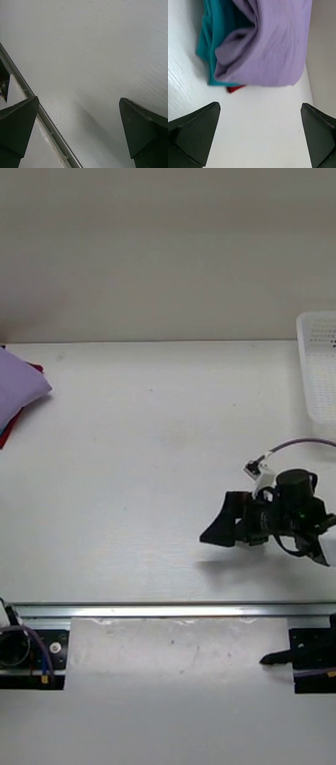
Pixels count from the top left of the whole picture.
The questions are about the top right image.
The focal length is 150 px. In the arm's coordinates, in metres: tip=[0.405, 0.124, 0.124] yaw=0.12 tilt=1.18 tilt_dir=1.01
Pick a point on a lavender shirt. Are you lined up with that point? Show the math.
Lavender shirt: at (268, 46)
Spot straight below the gripper: (196, 97)
Error right in the picture ~ 0.062 m
Error up in the picture ~ 0.073 m
Picture right, in the arm's axes = (cos(yaw), sin(yaw)) = (cos(0.12), sin(0.12)) = (0.993, 0.120)
Picture up, in the arm's axes = (-sin(yaw), cos(yaw)) = (-0.120, 0.993)
Move = error right * picture right + error up * picture up = 0.062 * (0.993, 0.120) + 0.073 * (-0.120, 0.993) = (0.053, 0.080) m
Goal = tip + move = (0.405, 0.124) + (0.053, 0.080) = (0.458, 0.204) m
Length of the move = sqrt(0.053**2 + 0.080**2) = 0.096 m
Lined up (within 0.02 m)? 0.096 >= 0.02, so no
